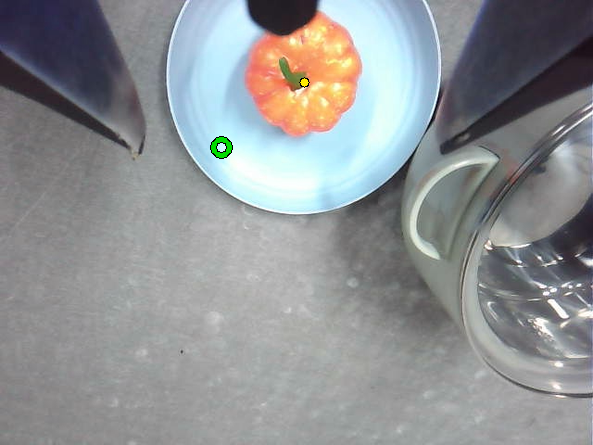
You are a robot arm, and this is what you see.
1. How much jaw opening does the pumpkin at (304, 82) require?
74 mm
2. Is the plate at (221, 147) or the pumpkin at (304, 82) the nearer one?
The pumpkin
